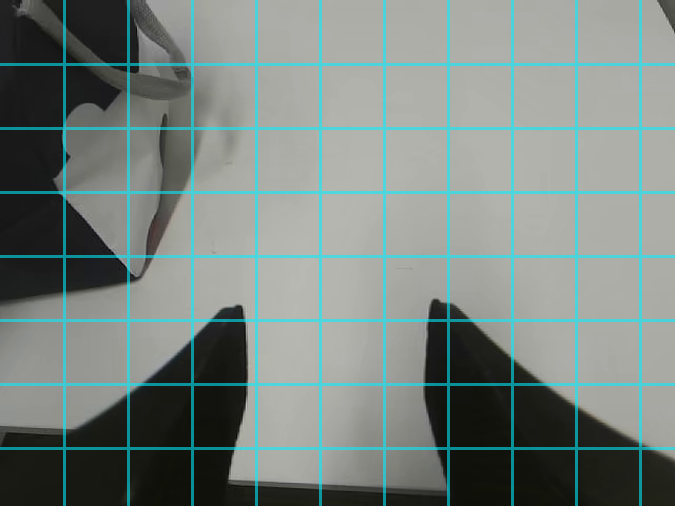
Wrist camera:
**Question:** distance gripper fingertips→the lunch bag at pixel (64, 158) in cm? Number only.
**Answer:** 29.8

